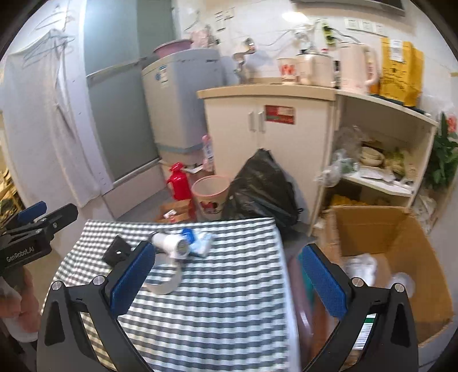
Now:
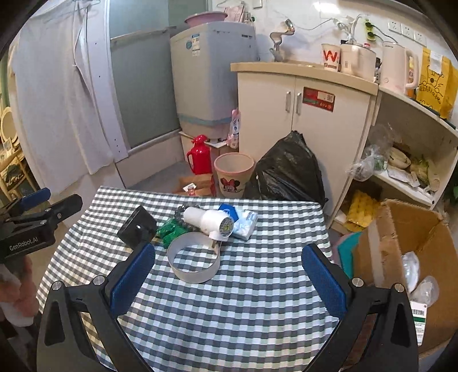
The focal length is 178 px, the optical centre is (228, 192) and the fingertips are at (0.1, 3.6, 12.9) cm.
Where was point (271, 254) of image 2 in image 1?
[225, 267]
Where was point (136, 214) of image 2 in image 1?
[115, 242]
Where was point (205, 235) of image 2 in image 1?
[167, 255]
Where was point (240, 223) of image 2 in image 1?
[196, 243]
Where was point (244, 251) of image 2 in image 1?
[202, 266]
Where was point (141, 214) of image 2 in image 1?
[118, 241]
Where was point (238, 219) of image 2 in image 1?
[194, 240]
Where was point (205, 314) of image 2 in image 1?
[170, 319]
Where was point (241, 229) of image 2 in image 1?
[198, 248]
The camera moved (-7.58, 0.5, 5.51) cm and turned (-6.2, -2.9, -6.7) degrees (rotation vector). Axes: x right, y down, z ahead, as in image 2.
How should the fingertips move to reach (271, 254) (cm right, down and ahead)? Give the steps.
Match in image 1: (225, 267)
Lens distortion: too large to triangulate
Estimated depth: about 27.4 cm
Right of the camera: about 7.0 cm
Down from the camera: about 10.2 cm
From the fingertips = (right, down, depth) - fingertips = (7.0, 10.2, 27.4) - (0.1, 3.6, 12.9) = (6.9, 6.6, 14.5) cm
Between the fingers? no
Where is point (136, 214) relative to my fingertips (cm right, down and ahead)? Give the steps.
Match in image 1: (115, 242)
Lens distortion: too large to triangulate
Estimated depth: about 27.8 cm
Right of the camera: about -16.0 cm
Down from the camera: about 3.8 cm
From the fingertips = (right, down, depth) - fingertips = (-16.0, 3.8, 27.8) - (0.1, 3.6, 12.9) = (-16.1, 0.2, 14.9) cm
Between the fingers? no
